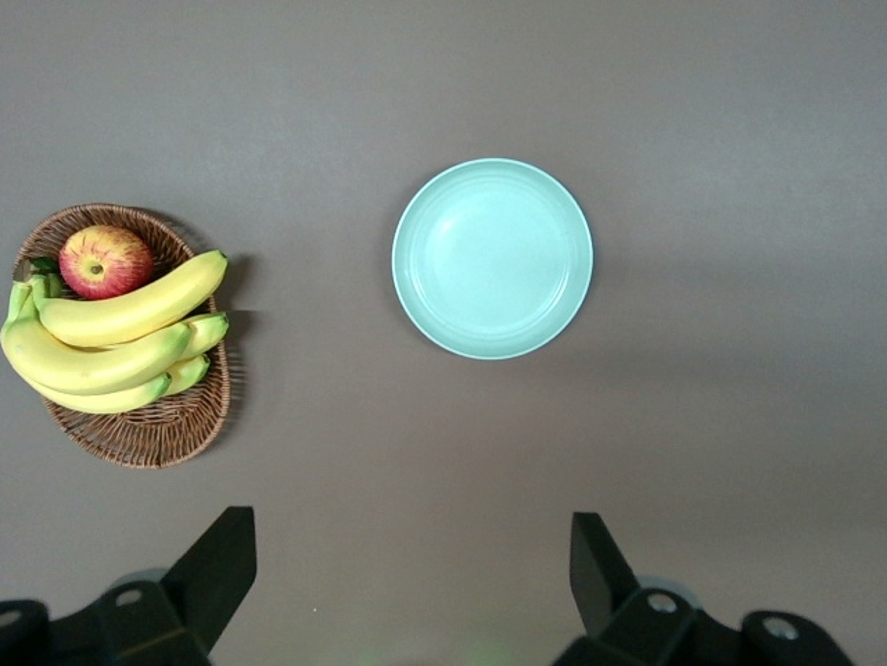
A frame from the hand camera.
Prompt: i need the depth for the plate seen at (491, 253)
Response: 0.548 m

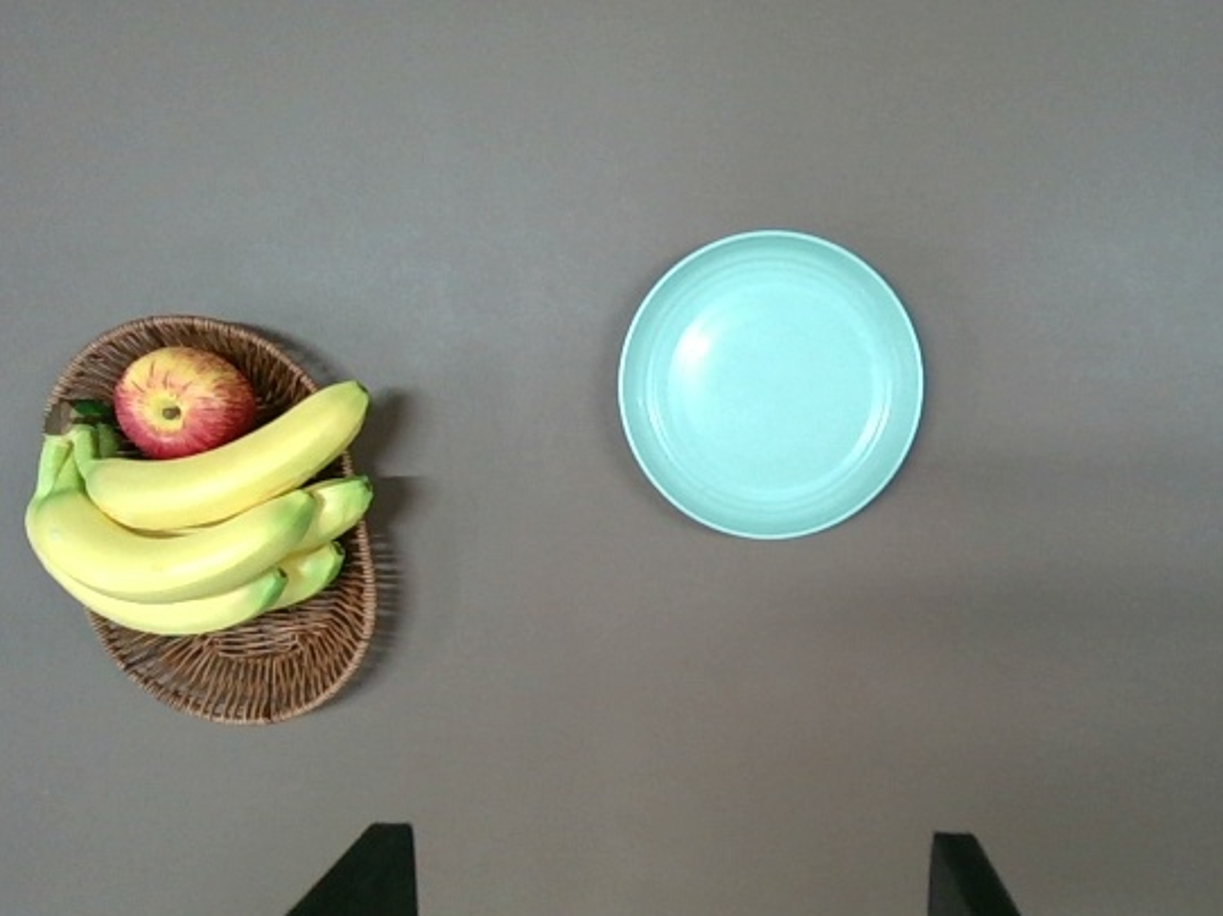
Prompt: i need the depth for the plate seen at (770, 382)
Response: 0.587 m

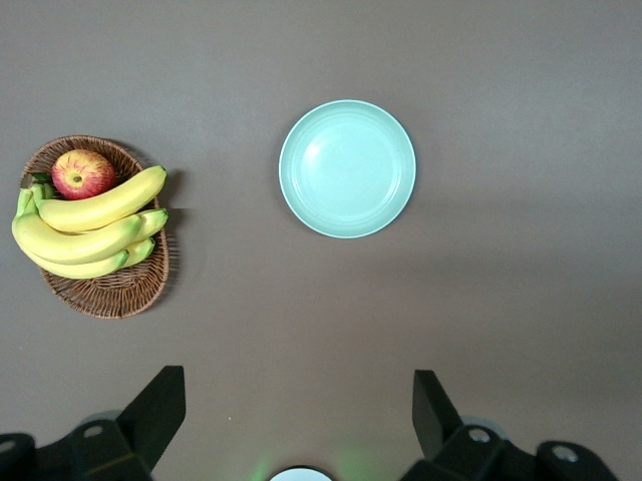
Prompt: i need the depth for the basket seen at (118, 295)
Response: 0.620 m

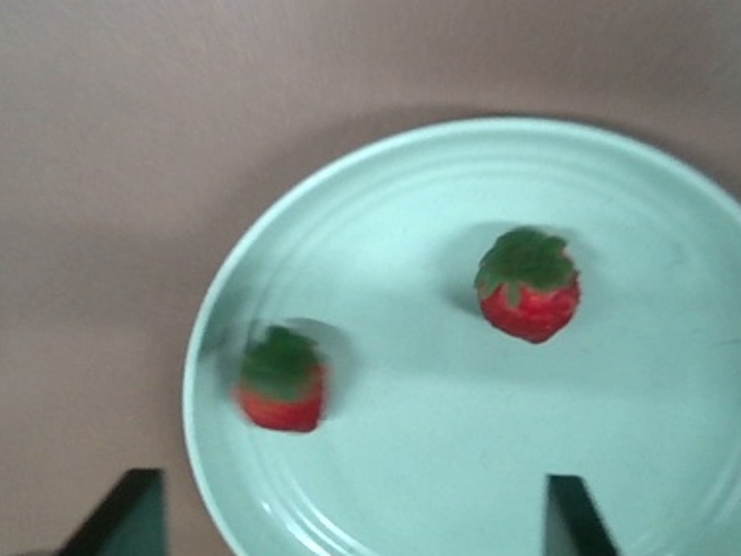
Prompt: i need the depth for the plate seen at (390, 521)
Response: 0.273 m

